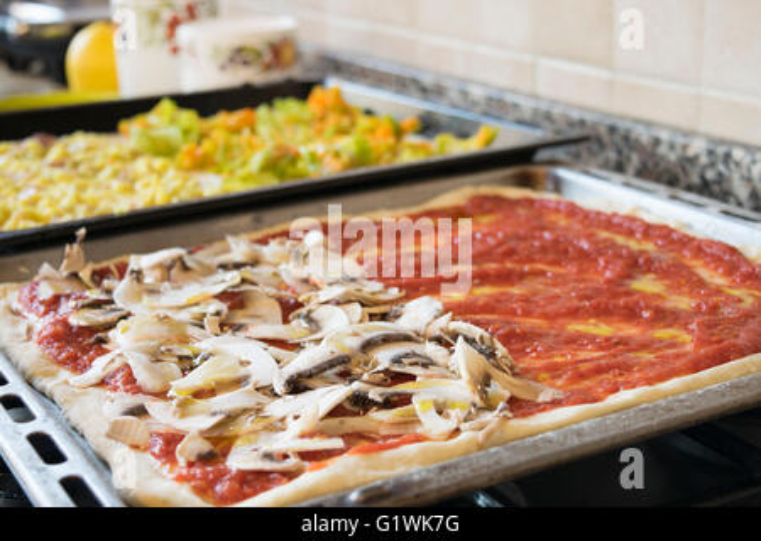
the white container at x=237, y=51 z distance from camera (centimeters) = 140.8
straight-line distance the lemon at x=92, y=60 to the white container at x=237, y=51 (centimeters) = 24.1
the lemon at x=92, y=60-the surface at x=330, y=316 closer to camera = surface at x=330, y=316
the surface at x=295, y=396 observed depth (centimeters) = 87.5
